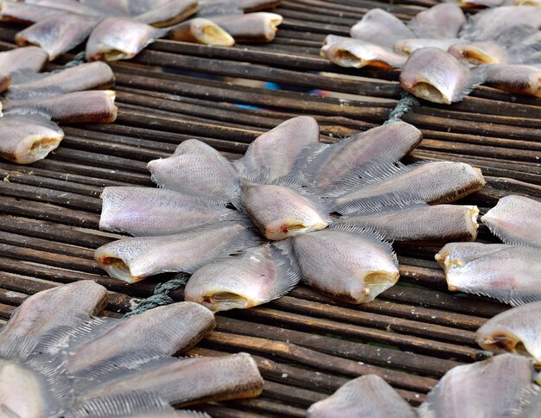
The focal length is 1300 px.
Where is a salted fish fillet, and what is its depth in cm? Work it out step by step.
Pixel: (172, 251)
Opposite edges: (98, 263), (255, 236)
Span in the image = √((255 - 98)² + (263 - 236)²) = 159 px
Physical span ≈ 11.5 cm
Depth = focal length × physical span / span in the image = 1300 × 11.5 / 159 = 94.0 cm
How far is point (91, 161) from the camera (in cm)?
109.5
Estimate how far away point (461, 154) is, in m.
1.05
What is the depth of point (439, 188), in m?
0.96
